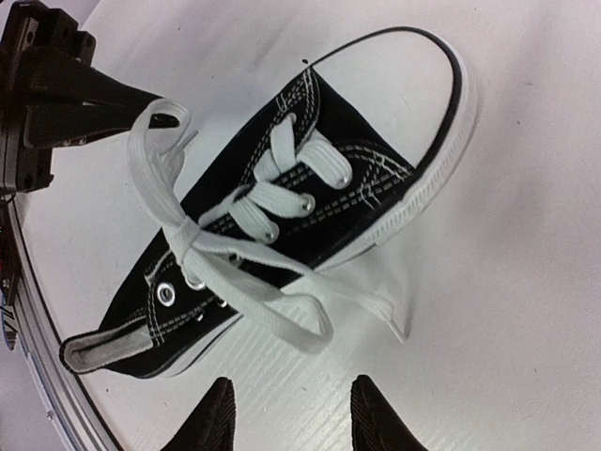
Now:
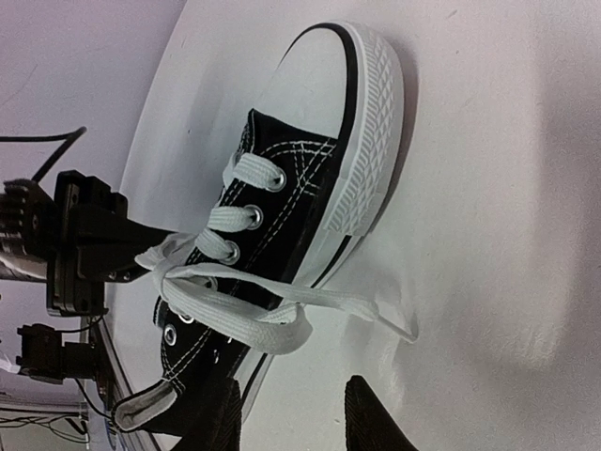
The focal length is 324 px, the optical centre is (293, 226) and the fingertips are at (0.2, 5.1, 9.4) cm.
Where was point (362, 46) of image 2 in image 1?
[466, 93]
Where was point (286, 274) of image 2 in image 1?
[313, 263]
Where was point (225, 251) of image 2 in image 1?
[267, 232]
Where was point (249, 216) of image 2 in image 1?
[303, 205]
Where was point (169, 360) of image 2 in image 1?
[158, 318]
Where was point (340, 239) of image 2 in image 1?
[368, 245]
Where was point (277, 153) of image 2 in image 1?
[355, 156]
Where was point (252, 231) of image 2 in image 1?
[299, 218]
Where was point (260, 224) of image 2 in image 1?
[309, 213]
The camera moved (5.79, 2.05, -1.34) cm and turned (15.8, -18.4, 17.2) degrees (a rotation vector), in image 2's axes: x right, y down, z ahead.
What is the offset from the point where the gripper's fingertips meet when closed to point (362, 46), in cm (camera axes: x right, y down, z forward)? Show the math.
In image 1: (466, 93)
Lens distortion: too large to triangulate
Depth: about 10.7 cm
Right of the camera: about 2.6 cm
Down from the camera: about -6.7 cm
Offset = (right, down, depth) - fingertips = (2.6, -6.7, 10.7) - (0.2, 5.1, 9.4) = (2.4, -11.8, 1.3) cm
Would closing now pinch that exact spot? no
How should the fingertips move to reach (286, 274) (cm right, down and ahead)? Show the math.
In image 1: (313, 263)
Lens distortion: small
Without the rotation = (313, 263) rotated by (-15.8, 18.4, -17.2) degrees = (455, 339)
Parallax in x = 455 - 286 = 169 px
Pixels from centre = 455 - 293 = 162 px
Depth = (focal length * move right - pixels from centre * move ahead) / parallax = (324 * 5.79 - 162 * (-1.34)) / 169 = (1875.96 - (-217.08)) / 169 = 2093.04 / 169 = 12.4 cm
Right of the camera = (x - centre x) * depth / focal length = (286 - 293) * 12.4 / 324 = -0.3 cm
Down from the camera = (y - centre y) * depth / focal length = (274 - 226) * 12.4 / 324 = 1.8 cm
Offset = (right, down, depth) - fingertips = (-0.3, 1.8, 12.4) - (0.2, 5.1, 9.4) = (-0.5, -3.3, 3.0) cm
Would closing now pinch that exact spot? no
